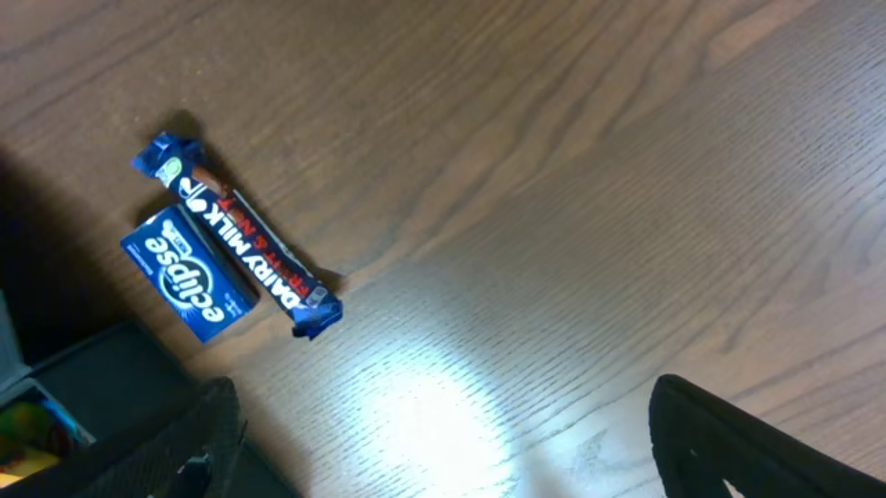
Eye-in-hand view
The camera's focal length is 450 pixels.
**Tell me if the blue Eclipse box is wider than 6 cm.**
No.

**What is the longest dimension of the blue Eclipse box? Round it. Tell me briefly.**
Maybe 8 cm.

